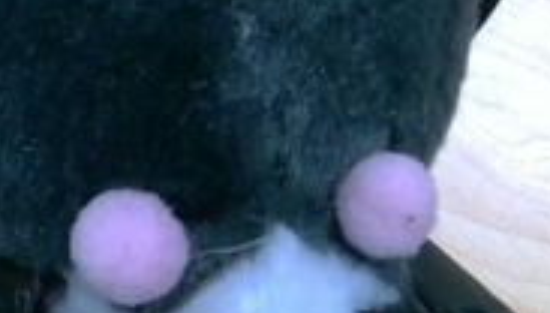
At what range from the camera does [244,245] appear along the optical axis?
0.246 ft

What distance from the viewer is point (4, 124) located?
0.071 m

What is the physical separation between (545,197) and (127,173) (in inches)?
9.28

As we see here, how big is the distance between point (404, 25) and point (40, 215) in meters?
0.047

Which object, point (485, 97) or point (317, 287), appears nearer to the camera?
point (317, 287)

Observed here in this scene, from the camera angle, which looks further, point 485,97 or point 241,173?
point 485,97

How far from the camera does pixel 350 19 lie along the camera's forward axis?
0.250 feet

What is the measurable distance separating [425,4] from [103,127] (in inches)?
1.55

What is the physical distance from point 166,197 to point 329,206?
0.019 metres

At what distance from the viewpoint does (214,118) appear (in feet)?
0.237

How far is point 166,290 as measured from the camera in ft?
0.236

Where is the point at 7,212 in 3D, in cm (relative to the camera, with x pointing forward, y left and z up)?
(7.4, 3.2, -0.6)

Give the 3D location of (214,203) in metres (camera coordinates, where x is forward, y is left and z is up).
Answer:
(0.074, 0.007, -0.005)

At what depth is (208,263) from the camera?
0.243 feet

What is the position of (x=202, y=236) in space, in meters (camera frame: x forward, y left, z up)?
(0.074, 0.008, -0.009)

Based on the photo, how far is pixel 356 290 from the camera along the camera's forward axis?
0.080 meters

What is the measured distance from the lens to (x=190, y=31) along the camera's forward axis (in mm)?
70

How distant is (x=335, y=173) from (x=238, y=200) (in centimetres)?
1.2

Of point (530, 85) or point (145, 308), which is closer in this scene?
point (145, 308)

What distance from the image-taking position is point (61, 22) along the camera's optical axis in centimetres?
6.8
